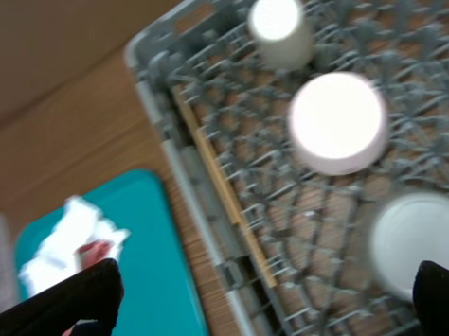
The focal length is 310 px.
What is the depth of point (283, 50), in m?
0.359
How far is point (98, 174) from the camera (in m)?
0.517
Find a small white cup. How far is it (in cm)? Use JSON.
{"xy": [278, 26], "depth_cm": 33.6}
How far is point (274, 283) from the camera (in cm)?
38.6
